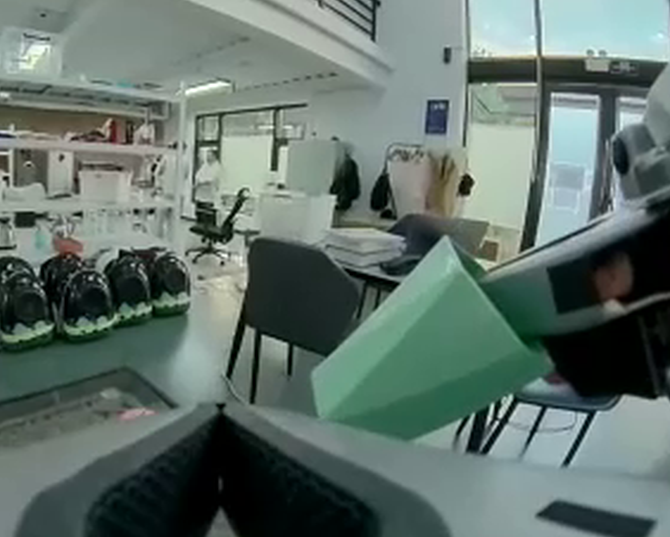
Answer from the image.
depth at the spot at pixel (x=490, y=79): 4.3 metres
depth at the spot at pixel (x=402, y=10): 4.4 metres
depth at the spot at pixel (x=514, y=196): 4.5 metres
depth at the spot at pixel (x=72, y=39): 2.8 metres
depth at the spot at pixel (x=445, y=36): 4.3 metres
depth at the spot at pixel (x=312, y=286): 1.3 metres
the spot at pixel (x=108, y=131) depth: 2.0 metres
